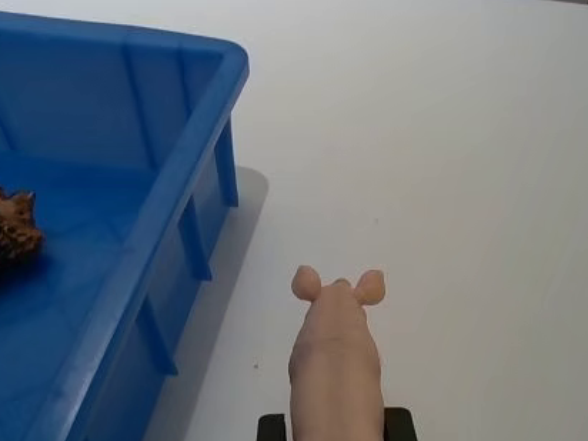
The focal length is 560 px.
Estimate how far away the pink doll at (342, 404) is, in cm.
16.3
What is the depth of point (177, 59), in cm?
23.2
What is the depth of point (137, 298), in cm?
15.8
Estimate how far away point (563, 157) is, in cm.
31.0
